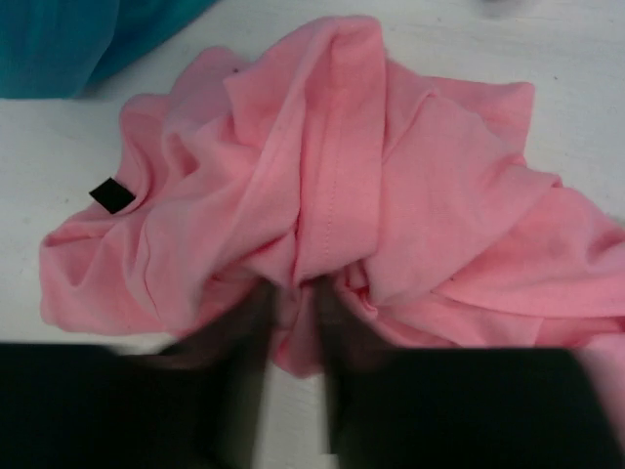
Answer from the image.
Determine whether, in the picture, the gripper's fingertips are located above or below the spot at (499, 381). above
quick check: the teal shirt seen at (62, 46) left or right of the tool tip left
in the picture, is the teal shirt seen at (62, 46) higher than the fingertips yes
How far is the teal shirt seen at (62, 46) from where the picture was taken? 6.9 inches
